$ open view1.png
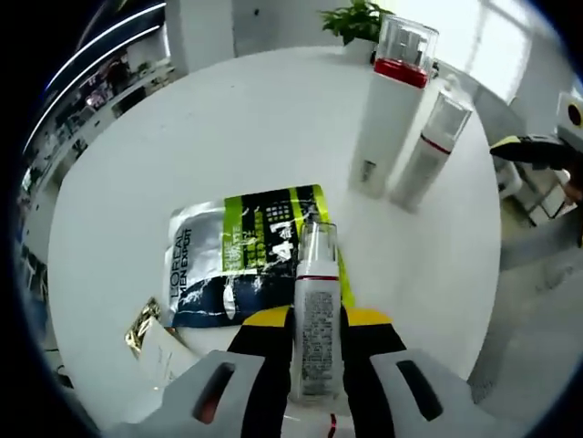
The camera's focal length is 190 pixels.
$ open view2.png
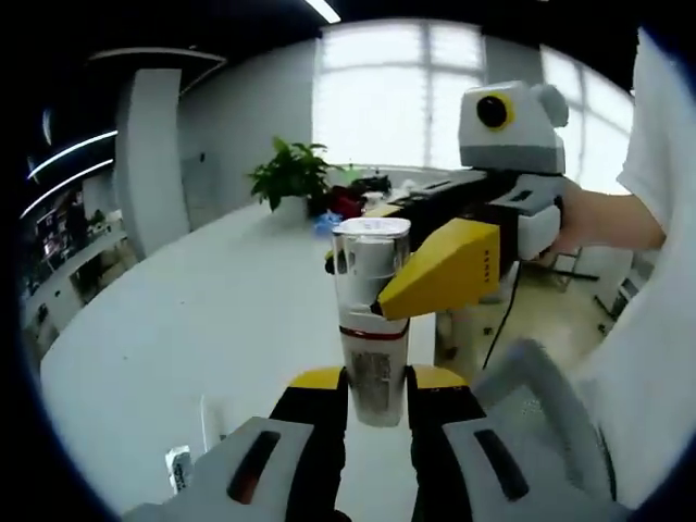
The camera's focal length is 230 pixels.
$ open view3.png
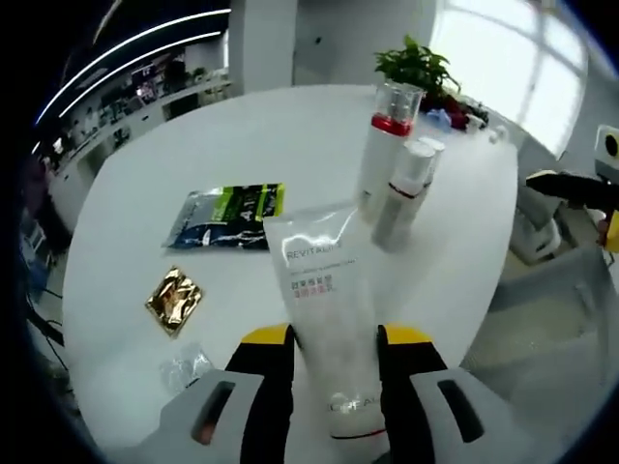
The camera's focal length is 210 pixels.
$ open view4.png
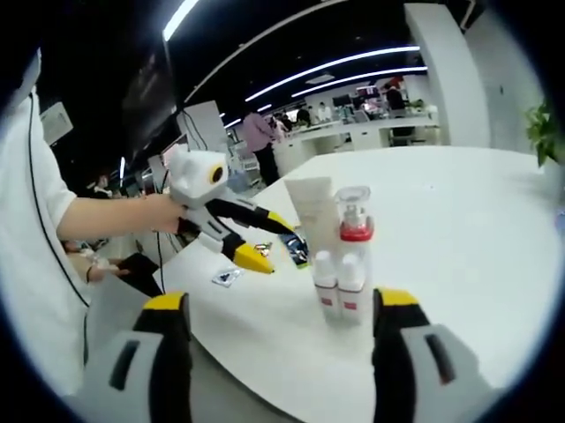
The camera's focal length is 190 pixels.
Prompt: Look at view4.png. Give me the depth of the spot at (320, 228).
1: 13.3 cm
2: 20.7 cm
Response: 2

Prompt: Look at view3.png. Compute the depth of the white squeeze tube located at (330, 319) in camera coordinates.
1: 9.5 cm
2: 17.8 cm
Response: 1

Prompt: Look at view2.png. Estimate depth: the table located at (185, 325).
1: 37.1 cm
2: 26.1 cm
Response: 1

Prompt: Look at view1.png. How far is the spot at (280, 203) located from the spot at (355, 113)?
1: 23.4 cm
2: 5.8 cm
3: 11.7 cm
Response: 1

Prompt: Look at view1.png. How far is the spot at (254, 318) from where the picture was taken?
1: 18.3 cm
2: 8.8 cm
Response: 2

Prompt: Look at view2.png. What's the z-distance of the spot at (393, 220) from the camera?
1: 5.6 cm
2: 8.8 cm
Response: 2

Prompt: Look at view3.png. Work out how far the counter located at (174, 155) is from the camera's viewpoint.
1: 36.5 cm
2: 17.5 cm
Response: 1

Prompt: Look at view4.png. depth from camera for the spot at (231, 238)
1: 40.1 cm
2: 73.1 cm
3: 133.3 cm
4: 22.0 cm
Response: 4

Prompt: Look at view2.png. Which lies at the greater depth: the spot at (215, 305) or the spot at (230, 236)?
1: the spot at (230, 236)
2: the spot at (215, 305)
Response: 1

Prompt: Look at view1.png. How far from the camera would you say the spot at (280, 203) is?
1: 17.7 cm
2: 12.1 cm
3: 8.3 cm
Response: 1

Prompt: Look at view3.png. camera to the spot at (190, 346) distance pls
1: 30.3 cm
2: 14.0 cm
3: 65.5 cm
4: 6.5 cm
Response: 2

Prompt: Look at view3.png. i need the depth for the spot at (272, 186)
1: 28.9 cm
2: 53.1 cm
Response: 1

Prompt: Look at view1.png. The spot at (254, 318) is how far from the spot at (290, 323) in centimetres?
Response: 2.0 cm.

